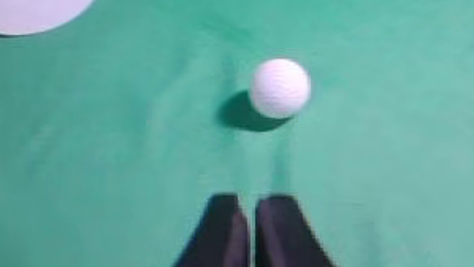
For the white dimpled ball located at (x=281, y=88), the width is 0.039 m.
